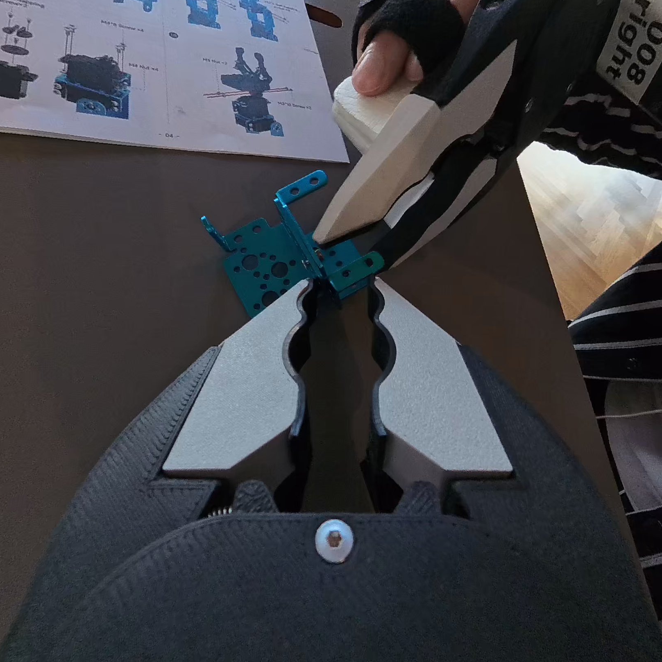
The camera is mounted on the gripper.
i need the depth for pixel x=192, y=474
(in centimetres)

6.7

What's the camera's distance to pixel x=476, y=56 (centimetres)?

10.4

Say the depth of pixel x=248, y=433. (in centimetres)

7.3

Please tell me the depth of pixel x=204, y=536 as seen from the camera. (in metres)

0.054

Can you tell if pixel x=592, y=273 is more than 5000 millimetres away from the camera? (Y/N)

N

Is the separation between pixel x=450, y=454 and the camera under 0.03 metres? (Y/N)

N

